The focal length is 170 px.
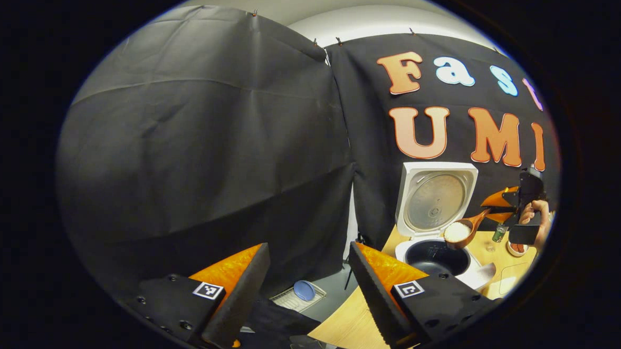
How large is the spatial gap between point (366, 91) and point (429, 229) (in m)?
0.965

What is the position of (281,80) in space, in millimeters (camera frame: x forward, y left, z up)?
(586, 116, 440)

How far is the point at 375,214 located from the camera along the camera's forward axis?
1070mm

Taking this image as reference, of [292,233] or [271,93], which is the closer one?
[271,93]

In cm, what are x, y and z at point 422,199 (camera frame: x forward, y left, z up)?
(37.4, -30.0, -7.4)

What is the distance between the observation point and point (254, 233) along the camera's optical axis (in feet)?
1.593

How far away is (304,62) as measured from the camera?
2.460 feet

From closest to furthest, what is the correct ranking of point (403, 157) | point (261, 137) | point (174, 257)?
point (174, 257)
point (261, 137)
point (403, 157)

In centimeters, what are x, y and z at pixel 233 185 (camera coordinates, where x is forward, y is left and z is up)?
(41.3, 20.4, -3.4)

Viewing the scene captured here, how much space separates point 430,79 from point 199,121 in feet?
3.451

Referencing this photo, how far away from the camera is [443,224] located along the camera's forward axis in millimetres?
375

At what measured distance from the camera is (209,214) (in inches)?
13.90

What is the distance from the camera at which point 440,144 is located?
662mm

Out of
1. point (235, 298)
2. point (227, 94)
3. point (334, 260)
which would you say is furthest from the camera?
point (334, 260)

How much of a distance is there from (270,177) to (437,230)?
1.859 feet

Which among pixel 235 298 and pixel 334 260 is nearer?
pixel 235 298

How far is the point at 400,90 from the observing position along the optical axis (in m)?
0.752

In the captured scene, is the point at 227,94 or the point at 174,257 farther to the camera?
the point at 227,94

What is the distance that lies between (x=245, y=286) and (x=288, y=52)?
961 millimetres

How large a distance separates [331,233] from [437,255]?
73.2 cm

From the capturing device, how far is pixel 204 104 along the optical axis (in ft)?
1.076

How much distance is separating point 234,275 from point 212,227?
1.165 ft

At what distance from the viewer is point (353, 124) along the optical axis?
3.375 ft
